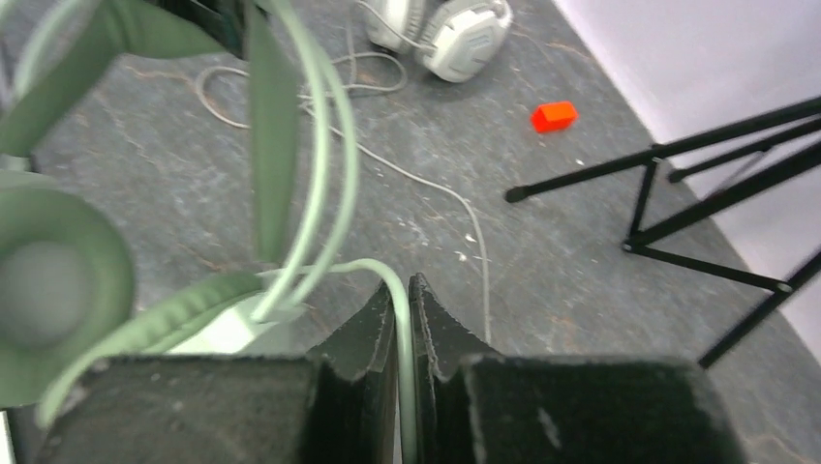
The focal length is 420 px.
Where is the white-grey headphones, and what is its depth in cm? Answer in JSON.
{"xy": [466, 29], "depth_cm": 44.5}
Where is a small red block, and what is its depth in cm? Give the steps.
Pixel: (554, 116)
Edges: (530, 119), (577, 113)
Span in pixels = √((577 - 530)² + (119 - 113)²) = 47 px
Actual span ≈ 6.1 cm
Distance = focal length · actual span / span in pixels = 420 · 6.1 / 47 = 54.5 cm
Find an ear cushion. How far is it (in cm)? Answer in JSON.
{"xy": [49, 217], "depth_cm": 20.1}
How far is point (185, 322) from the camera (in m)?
0.160
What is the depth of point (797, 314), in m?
0.531
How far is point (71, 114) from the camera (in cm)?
39.2
